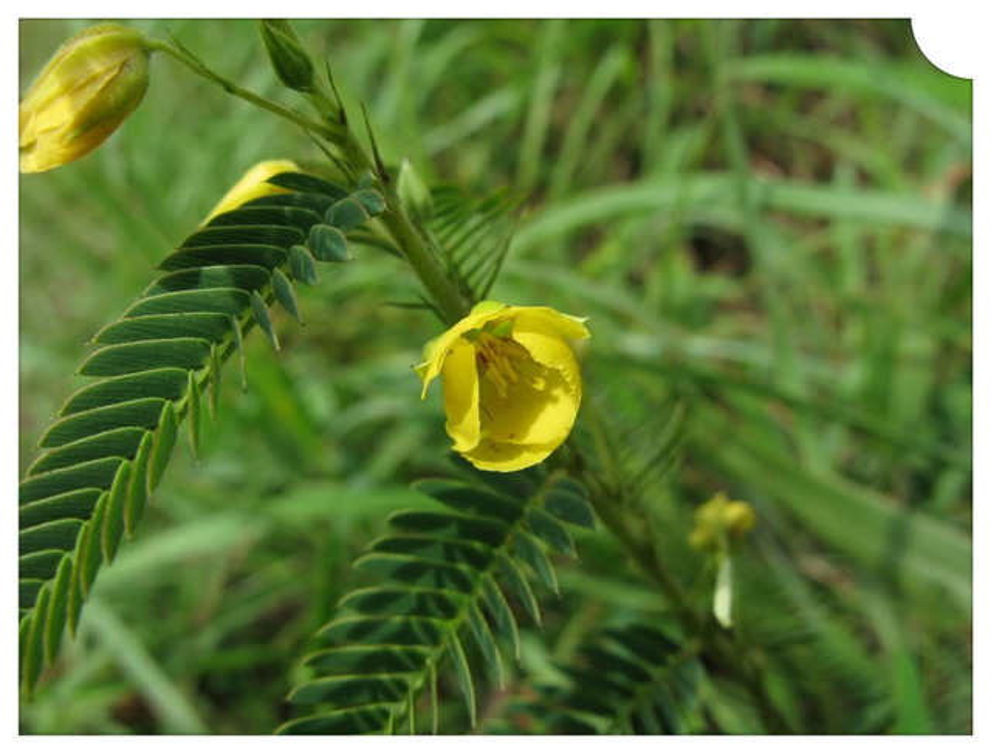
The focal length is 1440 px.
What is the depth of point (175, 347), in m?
0.14
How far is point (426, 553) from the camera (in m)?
0.17
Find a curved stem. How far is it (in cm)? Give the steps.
Pixel: (237, 89)
Endpoints: (146, 41), (332, 137)
Span in the image = √((332 - 146)² + (137 - 41)²) = 209 px
True span ≈ 2.0 cm
Depth = focal length · true span / span in the image = 1440 · 2.0 / 209 = 13.8 cm
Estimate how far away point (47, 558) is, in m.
0.15
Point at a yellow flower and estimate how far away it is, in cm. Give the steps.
Pixel: (507, 383)
Endpoints: (500, 469), (513, 307)
Span in the image = √((513 - 500)² + (469 - 307)²) = 163 px
True span ≈ 1.8 cm
Depth = focal length · true span / span in the image = 1440 · 1.8 / 163 = 15.9 cm
